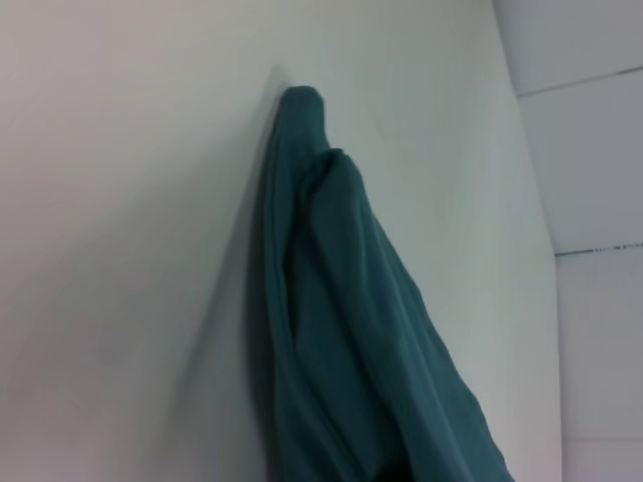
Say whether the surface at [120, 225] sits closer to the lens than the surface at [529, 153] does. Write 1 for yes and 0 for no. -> 1
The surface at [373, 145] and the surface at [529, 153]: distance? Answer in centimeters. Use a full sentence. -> From the surface at [373, 145] to the surface at [529, 153] it is 74.5 cm.
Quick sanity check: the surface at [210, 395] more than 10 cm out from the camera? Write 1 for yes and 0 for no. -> 1
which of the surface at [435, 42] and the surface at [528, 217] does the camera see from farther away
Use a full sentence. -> Of the surface at [435, 42] and the surface at [528, 217], the one farther from the camera is the surface at [528, 217].
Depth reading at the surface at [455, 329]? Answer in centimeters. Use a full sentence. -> The distance between the lens and the surface at [455, 329] is 49.8 cm.
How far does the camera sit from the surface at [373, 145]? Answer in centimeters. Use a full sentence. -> The distance between the camera and the surface at [373, 145] comes out to 38.0 cm.
